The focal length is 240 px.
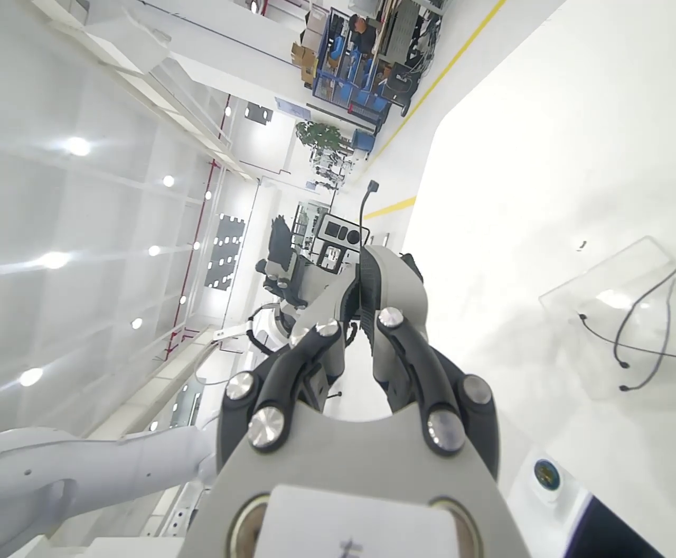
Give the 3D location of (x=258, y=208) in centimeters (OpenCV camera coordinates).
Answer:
(-294.1, -153.9, 690.7)

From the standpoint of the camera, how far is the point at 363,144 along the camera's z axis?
15.832 feet

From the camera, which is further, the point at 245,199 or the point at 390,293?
the point at 245,199

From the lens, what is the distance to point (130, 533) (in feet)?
12.26

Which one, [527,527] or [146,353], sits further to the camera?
[146,353]

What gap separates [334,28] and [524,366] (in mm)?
5126

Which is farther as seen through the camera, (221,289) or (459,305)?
(221,289)

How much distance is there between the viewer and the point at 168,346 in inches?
247.35

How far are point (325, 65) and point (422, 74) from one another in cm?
170.1

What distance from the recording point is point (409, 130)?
121.48 inches

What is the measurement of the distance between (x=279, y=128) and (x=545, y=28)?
7.36m

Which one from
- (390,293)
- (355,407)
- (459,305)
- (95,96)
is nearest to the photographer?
(390,293)

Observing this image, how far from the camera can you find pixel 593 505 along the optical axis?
0.41 m

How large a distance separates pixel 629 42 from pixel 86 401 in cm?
742.5

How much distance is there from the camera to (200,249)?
656.7 cm

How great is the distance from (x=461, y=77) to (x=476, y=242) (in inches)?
95.24

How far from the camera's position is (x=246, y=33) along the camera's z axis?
3.98 metres

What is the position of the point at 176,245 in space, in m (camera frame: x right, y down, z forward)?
(-4.576, -0.396, 5.891)

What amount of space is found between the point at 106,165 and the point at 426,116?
5263 millimetres

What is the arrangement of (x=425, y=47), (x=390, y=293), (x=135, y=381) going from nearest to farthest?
1. (x=390, y=293)
2. (x=425, y=47)
3. (x=135, y=381)

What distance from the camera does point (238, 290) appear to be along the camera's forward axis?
6839 millimetres

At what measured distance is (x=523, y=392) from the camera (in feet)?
0.87

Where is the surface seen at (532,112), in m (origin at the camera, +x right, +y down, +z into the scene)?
(0.262, -0.223, 0.353)
